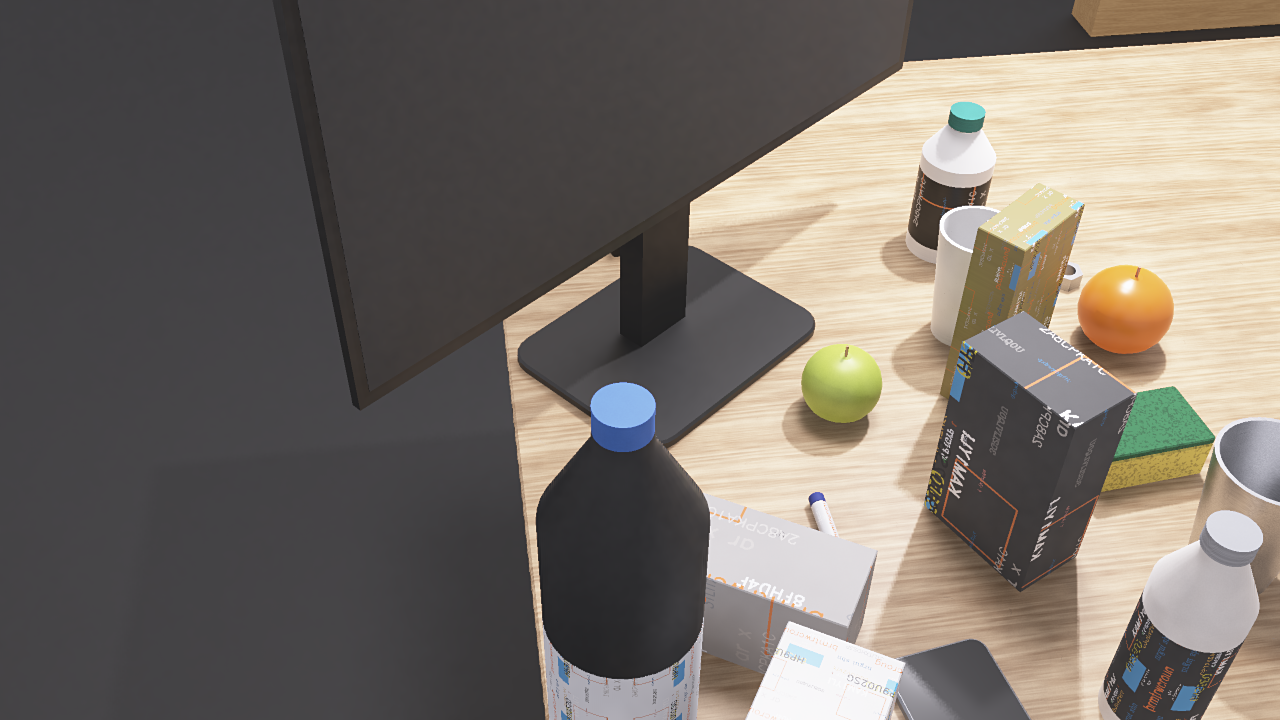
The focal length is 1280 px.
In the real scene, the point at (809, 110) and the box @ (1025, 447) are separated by 372 mm, point to point.
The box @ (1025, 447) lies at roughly 836 mm from the camera.
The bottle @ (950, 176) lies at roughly 1113 mm from the camera.
